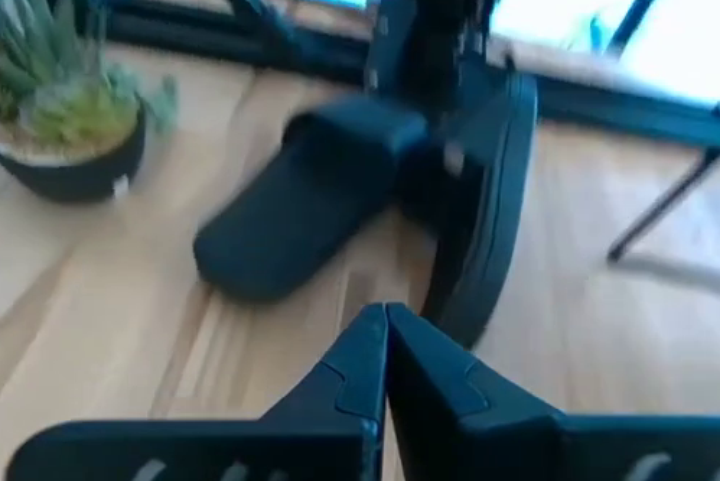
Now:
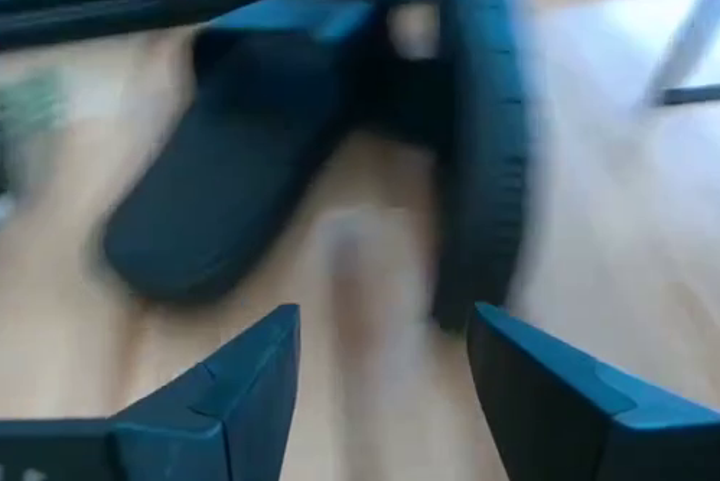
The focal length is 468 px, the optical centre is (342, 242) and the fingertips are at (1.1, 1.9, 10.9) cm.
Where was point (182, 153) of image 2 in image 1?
[265, 192]
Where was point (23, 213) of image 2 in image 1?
[134, 191]
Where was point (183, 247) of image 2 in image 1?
[256, 263]
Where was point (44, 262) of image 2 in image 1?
[144, 235]
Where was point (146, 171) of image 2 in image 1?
[238, 197]
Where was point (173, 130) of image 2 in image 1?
[261, 171]
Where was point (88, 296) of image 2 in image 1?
[174, 272]
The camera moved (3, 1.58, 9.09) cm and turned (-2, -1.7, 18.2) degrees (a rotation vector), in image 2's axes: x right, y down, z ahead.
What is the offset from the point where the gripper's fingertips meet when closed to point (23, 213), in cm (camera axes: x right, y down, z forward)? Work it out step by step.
Match in image 1: (134, 191)
Lens distortion: small
With the camera's turn undone = (134, 191) rotated by (2, 1.7, -18.2) degrees = (142, 240)
Parallax in x = 142 - 23 = 119 px
Pixels from centre = 142 - 342 = -200 px
Depth = (focal length · move right - pixels from centre · move ahead) / parallax = (468 · 3 - (-200) · 9.09) / 119 = (1404 - (-1818)) / 119 = 3222 / 119 = 27.1 cm
Right of the camera ≈ -18.7 cm
Down from the camera ≈ -1.7 cm
From the fingertips = (right, down, depth) - fingertips = (-18.7, -1.7, 27.1) - (1.1, 1.9, 10.9) = (-19.8, -3.6, 16.2) cm
Between the fingers? no
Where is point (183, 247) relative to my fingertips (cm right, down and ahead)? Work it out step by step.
Match in image 1: (256, 263)
Lens distortion: small
With the camera's turn undone = (256, 263) rotated by (2, 1.7, -18.2) degrees = (278, 270)
Parallax in x = 278 - 183 = 95 px
Pixels from centre = 278 - 342 = -64 px
Depth = (focal length · move right - pixels from centre · move ahead) / parallax = (468 · 3 - (-64) · 9.09) / 95 = (1404 - (-581.76)) / 95 = 1985.76 / 95 = 20.9 cm
Right of the camera = (x - centre x) · depth / focal length = (183 - 342) · 20.9 / 468 = -7.1 cm
Down from the camera = (y - centre y) · depth / focal length = (247 - 242) · 20.9 / 468 = 0.2 cm
From the fingertips = (right, down, depth) - fingertips = (-7.1, 0.2, 20.9) - (1.1, 1.9, 10.9) = (-8.2, -1.7, 10.0) cm
Between the fingers? no
